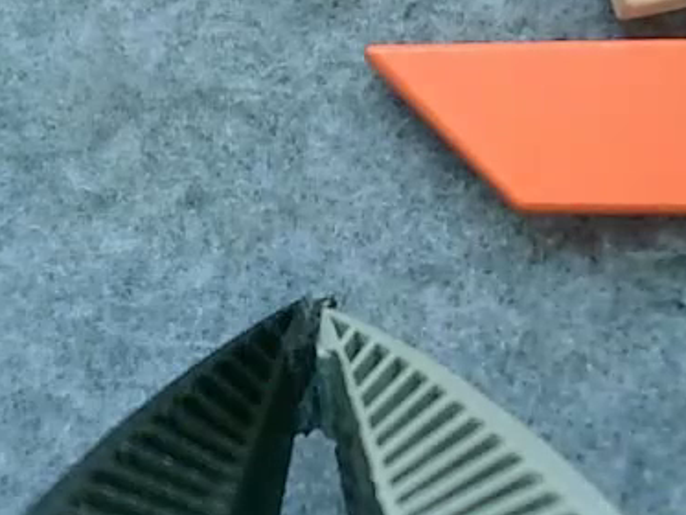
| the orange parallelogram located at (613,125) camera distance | 11.8 centimetres |
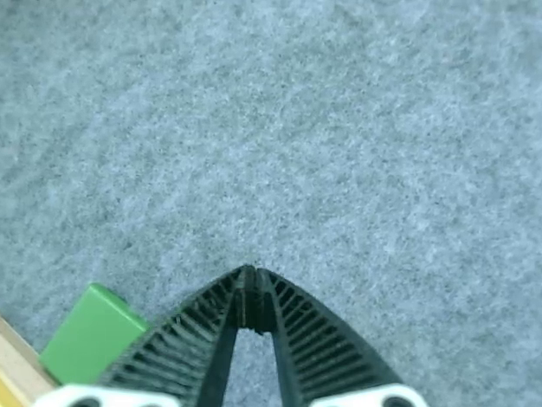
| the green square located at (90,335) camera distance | 15.1 centimetres |
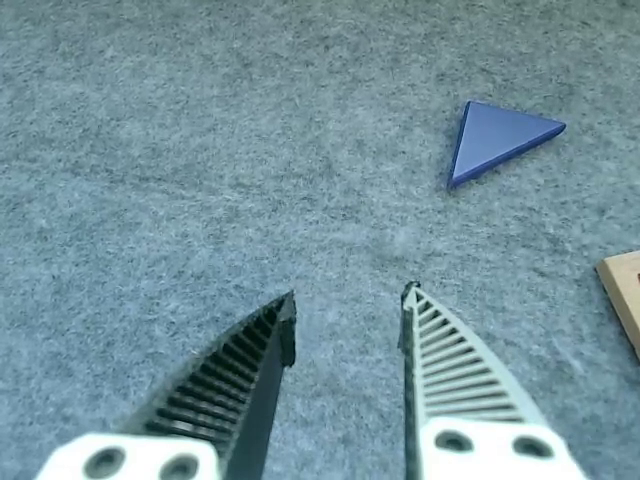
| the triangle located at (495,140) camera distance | 21.3 centimetres |
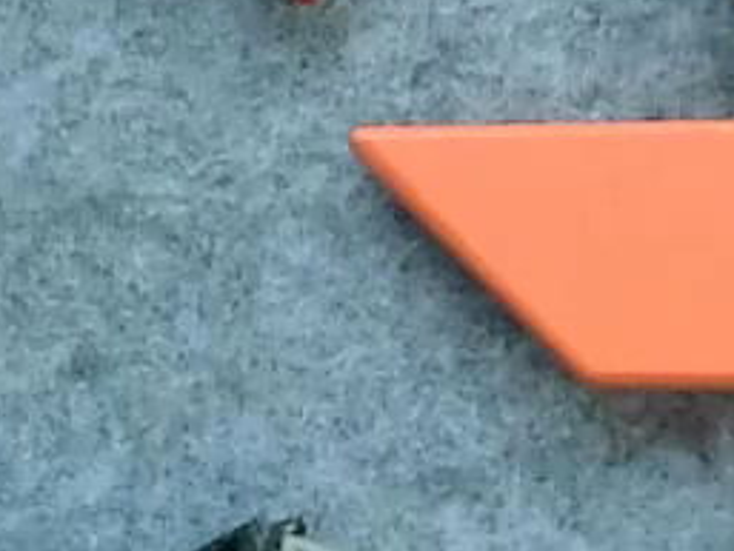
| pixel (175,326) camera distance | 13.7 centimetres |
